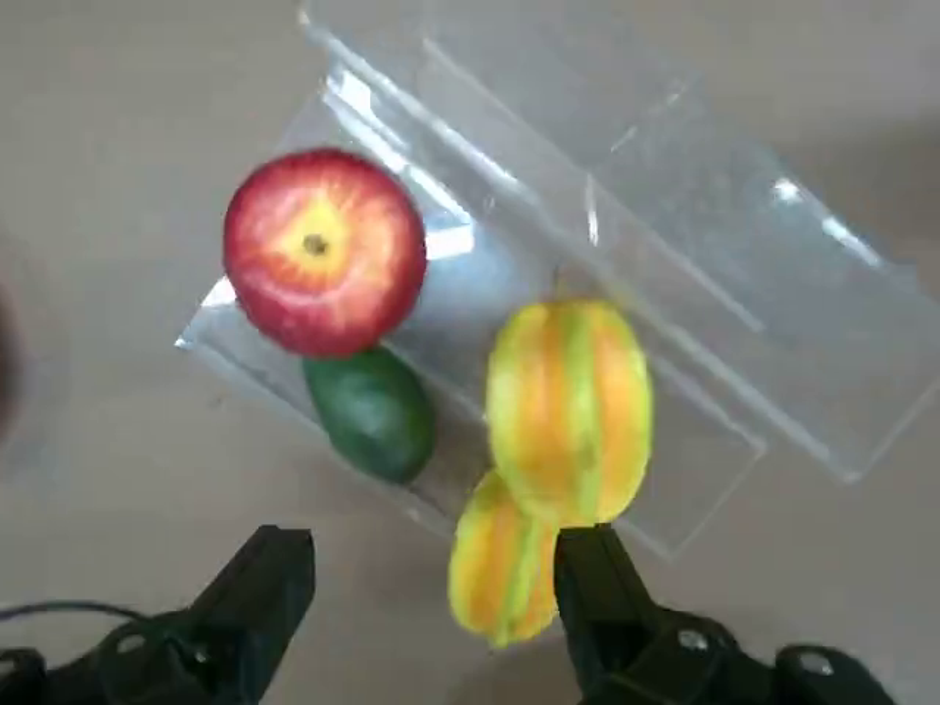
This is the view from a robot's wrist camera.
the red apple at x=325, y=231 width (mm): 72
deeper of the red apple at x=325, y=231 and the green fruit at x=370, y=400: green fruit
